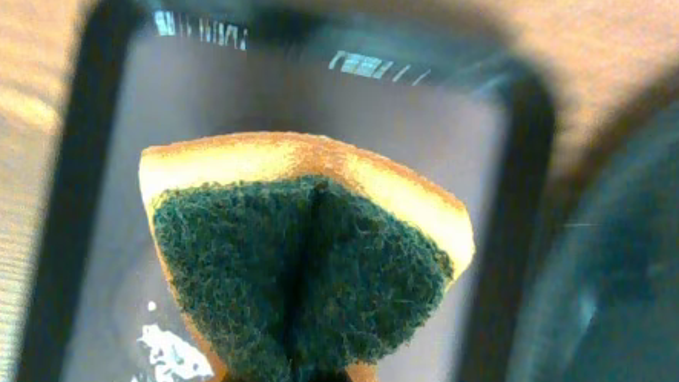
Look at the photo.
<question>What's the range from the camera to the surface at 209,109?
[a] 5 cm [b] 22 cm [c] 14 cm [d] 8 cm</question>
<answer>b</answer>
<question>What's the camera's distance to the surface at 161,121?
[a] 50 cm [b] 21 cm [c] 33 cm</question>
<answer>b</answer>
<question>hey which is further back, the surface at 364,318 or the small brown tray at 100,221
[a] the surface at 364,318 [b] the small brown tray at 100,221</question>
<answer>b</answer>
